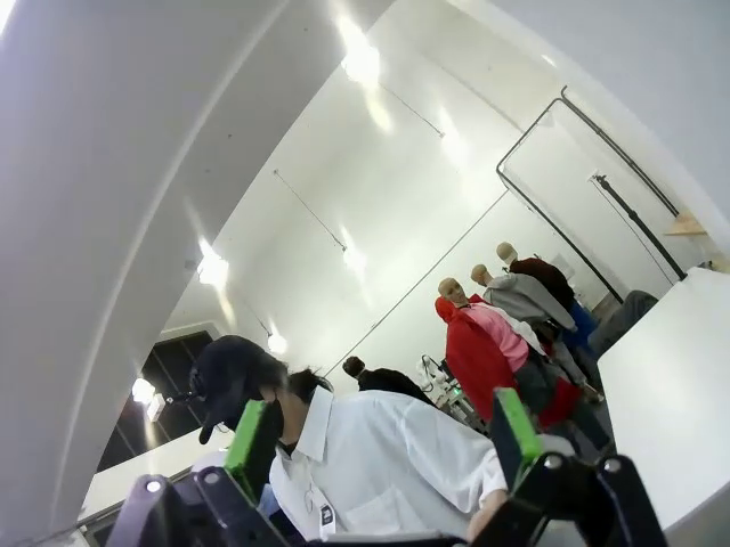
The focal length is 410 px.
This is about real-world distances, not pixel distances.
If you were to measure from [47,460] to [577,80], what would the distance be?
4184mm

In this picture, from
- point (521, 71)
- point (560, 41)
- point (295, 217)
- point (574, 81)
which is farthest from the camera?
point (295, 217)

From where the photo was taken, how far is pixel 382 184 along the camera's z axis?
5415 mm

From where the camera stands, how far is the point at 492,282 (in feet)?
10.184

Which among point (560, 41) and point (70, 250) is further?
point (70, 250)

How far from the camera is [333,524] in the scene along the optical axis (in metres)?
0.727

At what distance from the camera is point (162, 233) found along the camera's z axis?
5.707 feet

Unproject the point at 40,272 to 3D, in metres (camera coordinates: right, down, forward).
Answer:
(-1.420, -0.045, 1.397)

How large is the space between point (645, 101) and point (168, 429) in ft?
23.234

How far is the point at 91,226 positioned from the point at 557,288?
126.68 inches

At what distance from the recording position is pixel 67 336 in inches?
68.91

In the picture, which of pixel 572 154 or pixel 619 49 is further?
pixel 572 154

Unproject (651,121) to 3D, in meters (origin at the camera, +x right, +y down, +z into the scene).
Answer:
(0.883, -0.500, 0.982)

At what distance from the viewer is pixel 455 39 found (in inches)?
193.30

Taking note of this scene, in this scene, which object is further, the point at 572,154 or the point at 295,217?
the point at 295,217

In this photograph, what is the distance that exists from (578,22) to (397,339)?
4.661 metres

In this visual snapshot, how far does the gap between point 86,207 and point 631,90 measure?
200.9 centimetres

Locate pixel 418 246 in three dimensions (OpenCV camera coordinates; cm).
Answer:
(68.0, -47.5, 531.7)

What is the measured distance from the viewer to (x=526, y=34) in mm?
1208

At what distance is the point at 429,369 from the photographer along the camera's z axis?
15.738 feet

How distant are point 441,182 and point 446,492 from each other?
4834 mm

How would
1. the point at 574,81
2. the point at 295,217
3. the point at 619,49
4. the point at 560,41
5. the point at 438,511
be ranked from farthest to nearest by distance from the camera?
the point at 295,217 → the point at 574,81 → the point at 560,41 → the point at 619,49 → the point at 438,511

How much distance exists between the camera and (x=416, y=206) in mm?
5289
